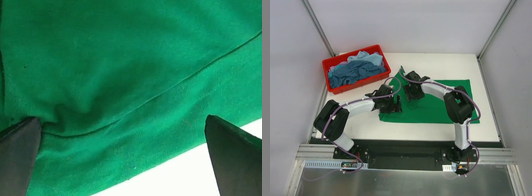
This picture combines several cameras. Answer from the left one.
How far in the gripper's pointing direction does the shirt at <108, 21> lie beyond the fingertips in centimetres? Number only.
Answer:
3.3
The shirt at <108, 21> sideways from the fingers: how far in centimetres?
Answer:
left 0.5
